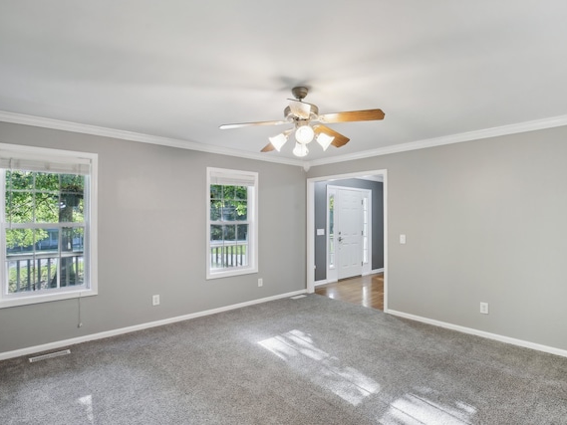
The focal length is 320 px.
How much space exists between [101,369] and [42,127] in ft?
7.97

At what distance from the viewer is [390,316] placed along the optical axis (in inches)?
172

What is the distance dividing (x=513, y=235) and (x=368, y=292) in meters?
2.80

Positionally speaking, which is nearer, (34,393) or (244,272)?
(34,393)

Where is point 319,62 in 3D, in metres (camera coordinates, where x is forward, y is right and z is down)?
(2.06, 0.23, -0.97)

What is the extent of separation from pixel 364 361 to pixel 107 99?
3268 millimetres

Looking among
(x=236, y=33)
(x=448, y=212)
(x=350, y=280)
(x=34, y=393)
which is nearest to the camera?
(x=236, y=33)

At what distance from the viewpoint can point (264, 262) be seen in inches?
200

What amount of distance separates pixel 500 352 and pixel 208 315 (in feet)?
11.2

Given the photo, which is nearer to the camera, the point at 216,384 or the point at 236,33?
the point at 236,33

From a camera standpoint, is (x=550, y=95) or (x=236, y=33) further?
(x=550, y=95)

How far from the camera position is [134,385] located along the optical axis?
2.60 metres

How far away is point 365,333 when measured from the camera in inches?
146

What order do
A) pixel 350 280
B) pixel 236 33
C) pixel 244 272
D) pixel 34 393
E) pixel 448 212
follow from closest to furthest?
pixel 236 33 < pixel 34 393 < pixel 448 212 < pixel 244 272 < pixel 350 280

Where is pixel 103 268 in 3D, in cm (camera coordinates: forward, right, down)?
(362, -201, 62)

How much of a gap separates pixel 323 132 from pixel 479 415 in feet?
7.63

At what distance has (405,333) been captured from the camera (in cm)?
370

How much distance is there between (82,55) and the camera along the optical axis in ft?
6.59

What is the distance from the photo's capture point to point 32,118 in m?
3.19

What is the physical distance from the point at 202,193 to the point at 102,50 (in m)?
2.57

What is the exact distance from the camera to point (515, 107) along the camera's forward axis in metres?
2.87

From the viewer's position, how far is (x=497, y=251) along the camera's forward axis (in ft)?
11.6

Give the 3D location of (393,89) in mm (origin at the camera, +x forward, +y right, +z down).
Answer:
(2478, 853, -960)
